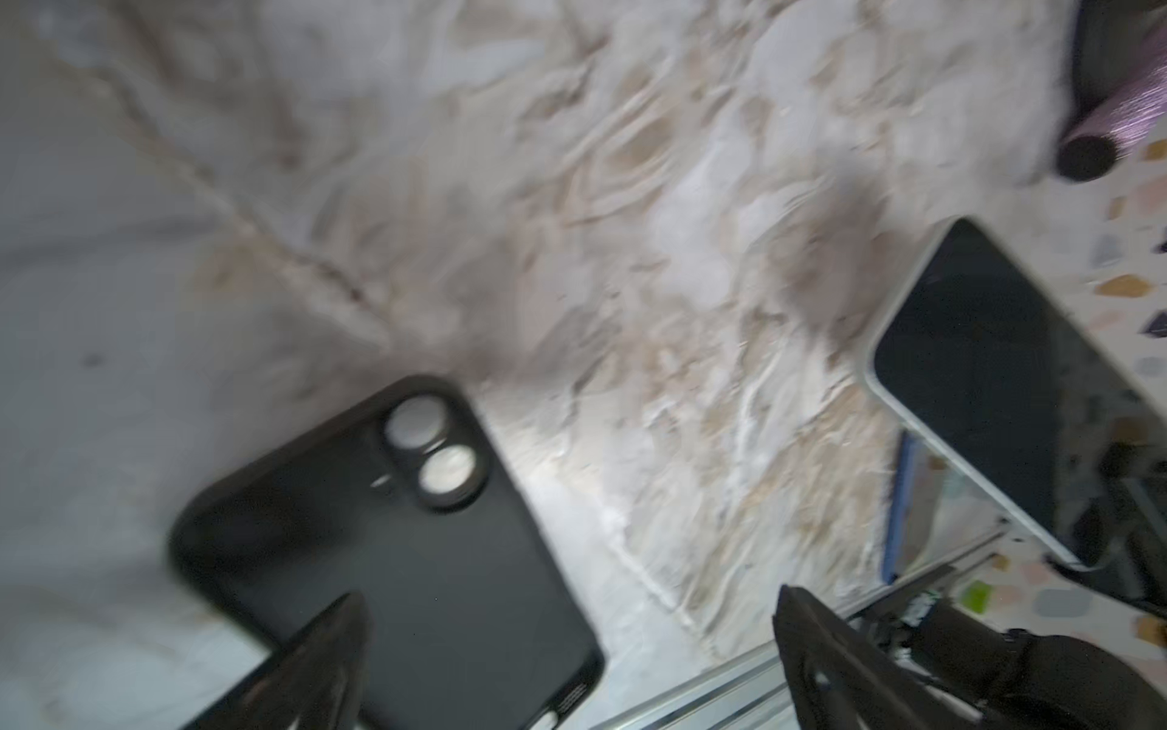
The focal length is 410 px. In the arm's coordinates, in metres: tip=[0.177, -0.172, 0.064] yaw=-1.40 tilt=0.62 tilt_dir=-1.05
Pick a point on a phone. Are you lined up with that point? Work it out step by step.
Phone: pixel (383, 508)
Spot straight below the gripper: (483, 513)
Gap right in the picture ≈ -0.029 m
Gap up in the picture ≈ 0.011 m
Picture right, in the arm's axes = (cos(yaw), sin(yaw)) = (cos(-1.40), sin(-1.40)) = (0.170, -0.985)
Picture up, in the arm's axes = (-sin(yaw), cos(yaw)) = (0.985, 0.170)
Move = gap right × picture right + gap up × picture up = -0.029 × (0.170, -0.985) + 0.011 × (0.985, 0.170) = (0.006, 0.030) m
Goal = tip + move = (0.177, -0.172) + (0.006, 0.030) = (0.183, -0.142) m
Length of the move = √(0.006² + 0.030²) = 0.031 m
Lined up (within 0.02 m)? 0.031 ≥ 0.02, so no
